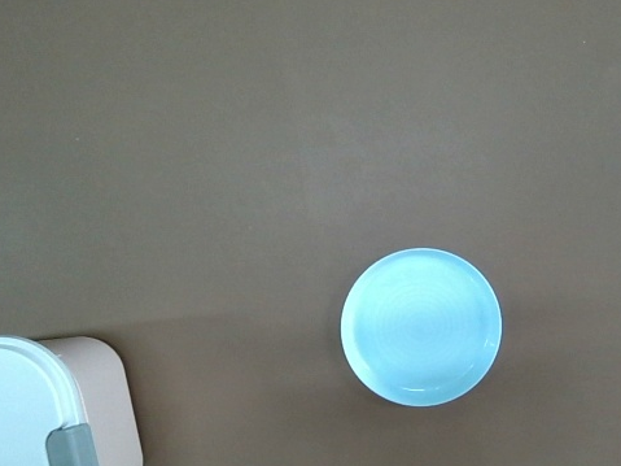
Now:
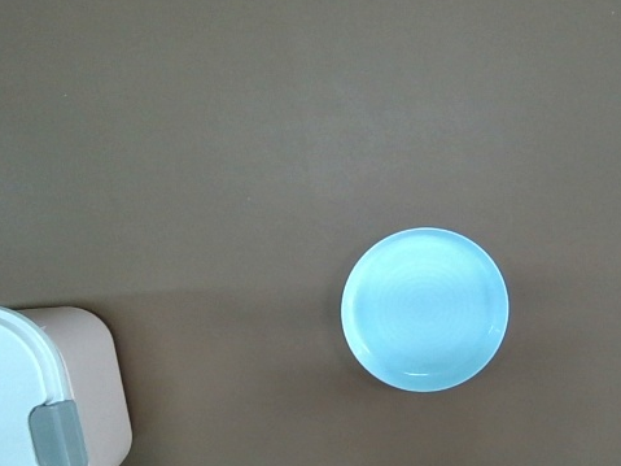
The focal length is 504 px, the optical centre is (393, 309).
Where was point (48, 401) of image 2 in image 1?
[64, 425]
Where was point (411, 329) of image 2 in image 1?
[409, 345]
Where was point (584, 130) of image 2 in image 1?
[564, 150]
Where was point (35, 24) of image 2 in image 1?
[49, 75]
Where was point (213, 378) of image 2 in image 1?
[220, 400]
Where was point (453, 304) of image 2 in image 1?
[448, 320]
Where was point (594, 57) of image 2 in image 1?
[570, 82]
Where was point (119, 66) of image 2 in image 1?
[126, 110]
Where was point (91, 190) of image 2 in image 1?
[101, 225]
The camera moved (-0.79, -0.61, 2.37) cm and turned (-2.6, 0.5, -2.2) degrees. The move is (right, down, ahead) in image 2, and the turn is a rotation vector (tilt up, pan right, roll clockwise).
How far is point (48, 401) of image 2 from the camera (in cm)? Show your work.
Same point in image 1: (64, 425)
Lens distortion: small
Corrected for the turn = (64, 425) rotated by (2.6, -0.5, 2.2) degrees = (57, 389)
Parallax in y = 389 - 401 = -12 px
Pixels from centre = 389 - 309 = 80 px
Depth = (focal length · move down - pixels from centre · move ahead) / parallax = (504 · (-0.61) - 80 · 2.37) / (-12) = (-307.44 - 189.6) / (-12) = -497.04 / (-12) = 41.4 cm
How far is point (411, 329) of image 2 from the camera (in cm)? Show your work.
Same point in image 1: (409, 345)
Lens distortion: small
Corrected for the turn = (409, 345) rotated by (2.6, -0.5, 2.2) degrees = (404, 323)
Parallax in x = 404 - 411 = -7 px, too small to triangulate
Estimated depth ≈ 56.9 cm
